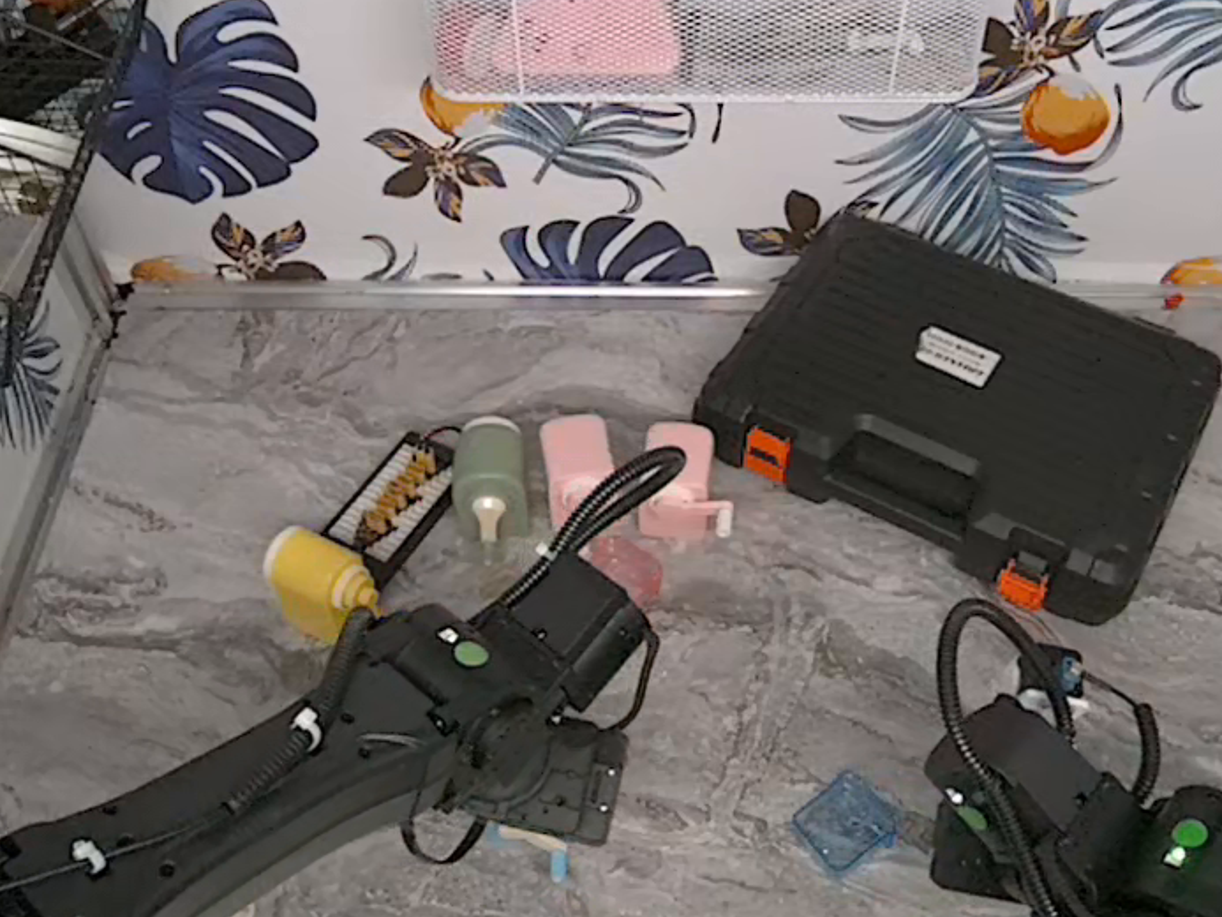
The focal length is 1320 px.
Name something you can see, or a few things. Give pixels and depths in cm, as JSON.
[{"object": "blue transparent tray", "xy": [843, 819], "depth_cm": 92.1}, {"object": "green pencil sharpener", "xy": [494, 501], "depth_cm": 101.9}, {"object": "black yellow small box", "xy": [399, 503], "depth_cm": 107.3}, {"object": "black plastic tool case", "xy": [1085, 436], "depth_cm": 104.9}]
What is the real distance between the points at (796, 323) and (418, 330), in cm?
35.2
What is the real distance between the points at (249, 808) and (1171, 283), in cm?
106.6
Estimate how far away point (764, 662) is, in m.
1.001
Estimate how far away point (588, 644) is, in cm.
67.6
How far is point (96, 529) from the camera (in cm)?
108.2
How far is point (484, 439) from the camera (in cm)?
105.0
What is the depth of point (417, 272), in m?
1.284
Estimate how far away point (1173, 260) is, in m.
1.282
